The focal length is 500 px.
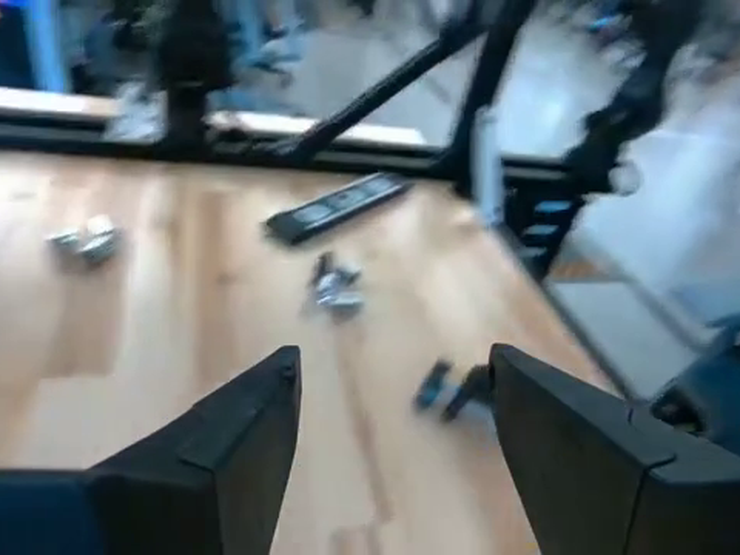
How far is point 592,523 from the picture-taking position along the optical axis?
0.070 metres

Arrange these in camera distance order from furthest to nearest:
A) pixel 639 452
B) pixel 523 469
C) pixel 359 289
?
pixel 359 289 > pixel 523 469 > pixel 639 452

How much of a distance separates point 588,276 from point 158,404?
81.35 inches

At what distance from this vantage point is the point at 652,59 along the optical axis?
646 millimetres

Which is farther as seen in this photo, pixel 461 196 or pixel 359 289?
pixel 461 196

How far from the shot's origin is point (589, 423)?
0.232 feet

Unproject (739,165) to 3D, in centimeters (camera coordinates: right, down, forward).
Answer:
(252.9, -76.6, 346.9)

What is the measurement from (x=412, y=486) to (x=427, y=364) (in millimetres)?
113

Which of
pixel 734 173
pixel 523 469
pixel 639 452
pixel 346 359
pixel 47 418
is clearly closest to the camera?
pixel 639 452

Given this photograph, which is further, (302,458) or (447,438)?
(447,438)

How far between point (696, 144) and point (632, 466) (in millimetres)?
4770

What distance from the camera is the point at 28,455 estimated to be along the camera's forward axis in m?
0.284

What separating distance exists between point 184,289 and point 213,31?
27.9 cm

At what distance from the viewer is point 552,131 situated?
3.151 m

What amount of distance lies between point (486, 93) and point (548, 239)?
0.928 feet

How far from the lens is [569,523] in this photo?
75 mm

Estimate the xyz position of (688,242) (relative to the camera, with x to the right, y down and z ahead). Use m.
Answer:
(1.629, -0.177, 2.587)

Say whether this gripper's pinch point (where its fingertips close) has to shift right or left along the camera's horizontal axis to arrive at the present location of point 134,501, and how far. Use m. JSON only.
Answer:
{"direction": "left", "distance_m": 0.026}

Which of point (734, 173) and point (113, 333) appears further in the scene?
point (734, 173)

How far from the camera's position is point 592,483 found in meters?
0.069

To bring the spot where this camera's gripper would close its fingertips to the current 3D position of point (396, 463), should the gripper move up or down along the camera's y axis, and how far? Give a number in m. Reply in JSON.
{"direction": "down", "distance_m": 0.105}

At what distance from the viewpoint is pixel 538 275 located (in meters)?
0.564

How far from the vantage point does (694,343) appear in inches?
74.65

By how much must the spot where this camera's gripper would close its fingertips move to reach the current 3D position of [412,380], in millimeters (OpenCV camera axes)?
(26, 62, 290)

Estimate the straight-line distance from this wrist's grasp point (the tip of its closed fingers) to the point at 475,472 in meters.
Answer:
0.269

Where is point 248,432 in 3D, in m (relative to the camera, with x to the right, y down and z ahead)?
(-0.017, 0.021, 0.067)

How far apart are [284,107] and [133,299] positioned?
2605 mm
